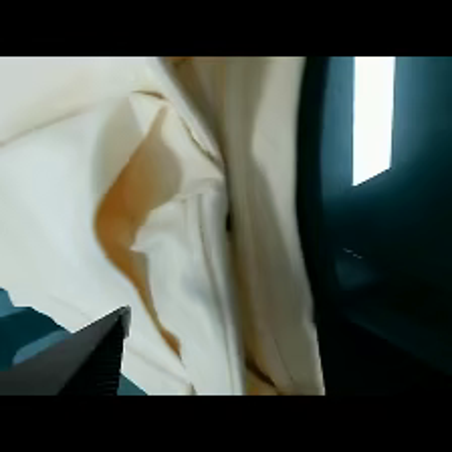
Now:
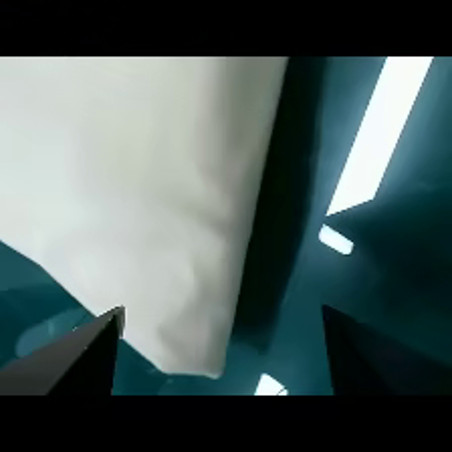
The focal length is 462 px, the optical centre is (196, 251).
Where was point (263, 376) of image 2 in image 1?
out of view
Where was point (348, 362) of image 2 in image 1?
on the gripper
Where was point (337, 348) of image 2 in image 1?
on the gripper
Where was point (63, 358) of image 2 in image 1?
on the gripper
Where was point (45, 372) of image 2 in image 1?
on the gripper
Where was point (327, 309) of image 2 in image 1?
on the gripper
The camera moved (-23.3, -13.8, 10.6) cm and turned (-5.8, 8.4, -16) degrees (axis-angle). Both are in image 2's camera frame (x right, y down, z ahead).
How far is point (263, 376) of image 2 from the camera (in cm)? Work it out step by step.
Match in image 1: out of view, so can't triangulate
Depth ≈ 20.6 cm
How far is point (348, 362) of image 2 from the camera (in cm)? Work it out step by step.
Match in image 1: it moves with the camera, so can't triangulate
Depth ≈ 14.0 cm
